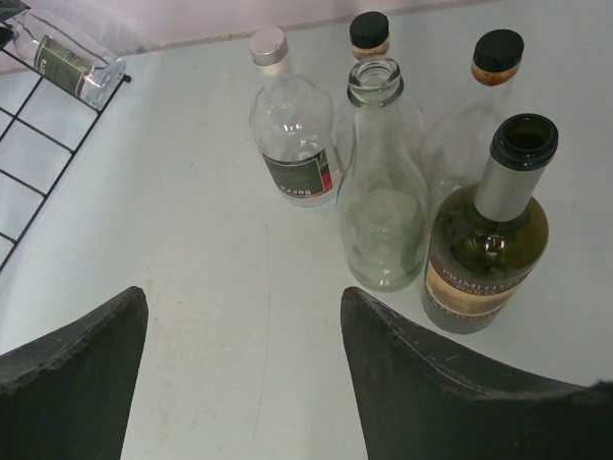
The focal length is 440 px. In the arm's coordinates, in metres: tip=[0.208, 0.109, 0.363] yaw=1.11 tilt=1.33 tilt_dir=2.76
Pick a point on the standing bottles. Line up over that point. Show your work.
Standing bottles: at (484, 245)
Spot straight below the gripper: (352, 399)
Offset right in the image ≈ 0.115 m
Offset up in the image ≈ 0.075 m
Image right, in the arm's axes = (cos(yaw), sin(yaw)) = (cos(1.11), sin(1.11)) = (0.445, 0.896)
Image up, in the arm's axes = (-sin(yaw), cos(yaw)) = (-0.896, 0.445)
Move = offset right × image right + offset up × image up = 0.115 × (0.445, 0.896) + 0.075 × (-0.896, 0.445) = (-0.016, 0.136) m
Target = tip + move = (0.208, 0.109) + (-0.016, 0.136) = (0.192, 0.245) m
Length of the move = √((-0.016)² + 0.136²) = 0.137 m
Lined up already (within 0.02 m)? 0.137 ≥ 0.02, so no
